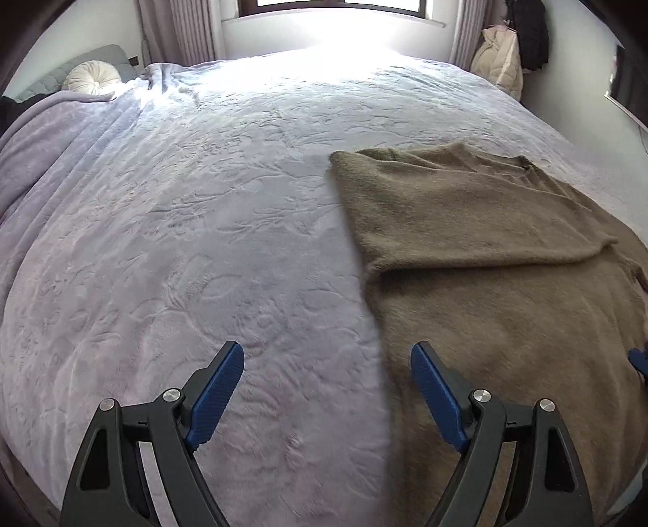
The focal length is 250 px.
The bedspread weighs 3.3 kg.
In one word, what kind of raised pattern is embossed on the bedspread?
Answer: Floral
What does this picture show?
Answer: A gripper's two jaws with blue pads are held over a bed with a pale lavender cover, on which a brown garment is laid out, with a window and hanging coats in the background.
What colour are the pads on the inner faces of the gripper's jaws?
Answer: Dark blue
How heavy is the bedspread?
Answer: 3.3 kg
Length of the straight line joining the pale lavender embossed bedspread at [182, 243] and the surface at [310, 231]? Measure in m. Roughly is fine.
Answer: 0.12
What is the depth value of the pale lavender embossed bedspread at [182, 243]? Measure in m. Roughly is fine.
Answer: 0.20
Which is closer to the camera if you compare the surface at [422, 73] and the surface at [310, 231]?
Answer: surface at [310, 231]
